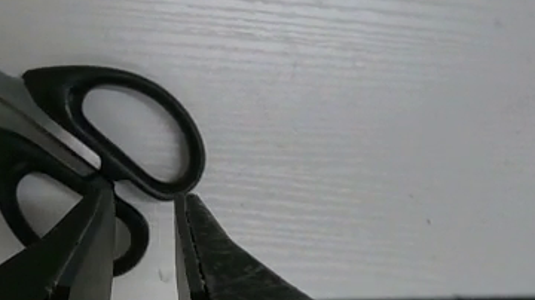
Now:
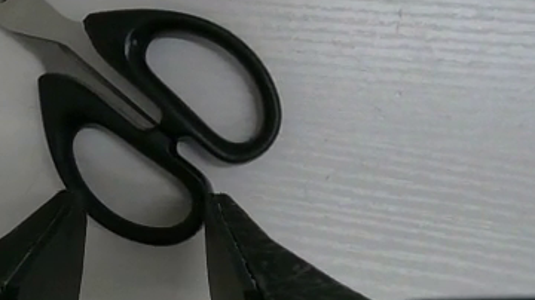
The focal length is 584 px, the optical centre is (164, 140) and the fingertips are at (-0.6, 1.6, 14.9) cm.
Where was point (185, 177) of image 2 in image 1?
[125, 215]
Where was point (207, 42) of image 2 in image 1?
[138, 94]
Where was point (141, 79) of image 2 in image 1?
[80, 130]
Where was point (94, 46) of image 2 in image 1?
[33, 100]
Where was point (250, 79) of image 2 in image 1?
[175, 125]
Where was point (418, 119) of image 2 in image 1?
[310, 152]
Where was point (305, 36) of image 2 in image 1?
[218, 85]
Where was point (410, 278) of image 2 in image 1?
[310, 282]
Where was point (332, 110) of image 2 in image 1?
[243, 148]
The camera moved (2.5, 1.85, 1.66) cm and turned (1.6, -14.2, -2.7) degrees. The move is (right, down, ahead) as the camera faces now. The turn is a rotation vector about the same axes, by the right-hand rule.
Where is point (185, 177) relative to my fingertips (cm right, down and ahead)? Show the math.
Same point in image 1: (125, 215)
Lens distortion: small
Without the rotation = (125, 215) rotated by (-1.6, 14.2, 2.7) degrees = (267, 234)
Parallax in x = 267 - 185 = 82 px
Pixels from centre = 267 - 164 = 103 px
Depth = (focal length · move right - pixels from centre · move ahead) / parallax = (584 · 2.5 - 103 · 1.66) / 82 = (1460 - 170.98) / 82 = 1289.02 / 82 = 15.7 cm
Right of the camera = (x - centre x) · depth / focal length = (185 - 164) · 15.7 / 584 = 0.6 cm
Down from the camera = (y - centre y) · depth / focal length = (177 - 140) · 15.7 / 584 = 1.0 cm
Offset = (right, down, depth) - fingertips = (0.6, 1.0, 15.7) - (-0.6, 1.6, 14.9) = (1.2, -0.6, 0.8) cm
Between the fingers? maybe
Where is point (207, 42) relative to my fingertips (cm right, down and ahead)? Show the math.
Same point in image 1: (138, 94)
Lens distortion: small
Without the rotation = (138, 94) rotated by (-1.6, 14.2, 2.7) degrees = (286, 112)
Parallax in x = 286 - 207 = 79 px
Pixels from centre = 286 - 164 = 122 px
Depth = (focal length · move right - pixels from centre · move ahead) / parallax = (584 · 2.5 - 122 · 1.66) / 79 = (1460 - 202.52) / 79 = 1257.48 / 79 = 15.9 cm
Right of the camera = (x - centre x) · depth / focal length = (207 - 164) · 15.9 / 584 = 1.2 cm
Down from the camera = (y - centre y) · depth / focal length = (42 - 140) · 15.9 / 584 = -2.7 cm
Offset = (right, down, depth) - fingertips = (1.2, -2.7, 15.9) - (-0.6, 1.6, 14.9) = (1.8, -4.3, 1.0) cm
Between the fingers? no
